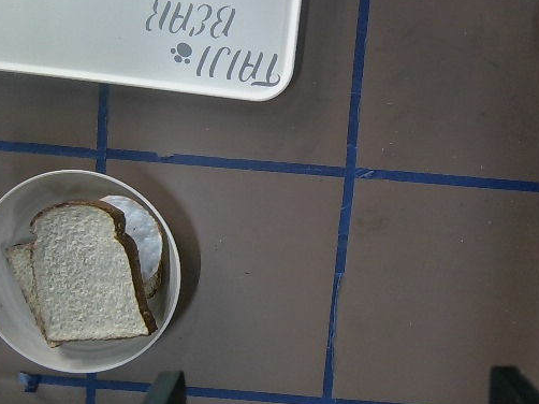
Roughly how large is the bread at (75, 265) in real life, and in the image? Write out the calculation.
Physical size ~ 12.9 cm
Edge pixels: (60, 204), (93, 338)
Apparent size = sqrt((93 - 60)**2 + (338 - 204)**2) = 138 px
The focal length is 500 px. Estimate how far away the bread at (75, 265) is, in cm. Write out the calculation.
Distance from the camera = focal length * physical size / apparent size = 500 * 12.9 / 138 = 46.7 cm
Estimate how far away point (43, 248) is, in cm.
45.6
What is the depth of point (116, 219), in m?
0.43
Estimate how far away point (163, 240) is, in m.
0.48
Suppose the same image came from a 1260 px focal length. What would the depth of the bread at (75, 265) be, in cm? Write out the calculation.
Distance from the camera = focal length * physical size / apparent size = 1260 * 12.9 / 138 = 117.8 cm
